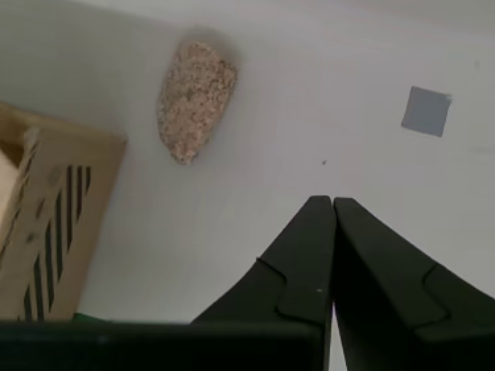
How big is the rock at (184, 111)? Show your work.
Real size ≈ 6.2 cm
Edges: (167, 147), (215, 51)
Apparent size = √((215 − 167)² + (147 − 51)²) = 107 px
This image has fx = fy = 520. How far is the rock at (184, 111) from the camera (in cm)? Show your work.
Depth = focal length × real size ÷ apparent size = 520 × 6.2 ÷ 107 = 30.1 cm
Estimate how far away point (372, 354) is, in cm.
7.3
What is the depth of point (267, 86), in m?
0.315
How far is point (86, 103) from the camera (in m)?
0.320
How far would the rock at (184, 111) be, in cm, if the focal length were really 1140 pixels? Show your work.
Depth = focal length × real size ÷ apparent size = 1140 × 6.2 ÷ 107 = 66.1 cm
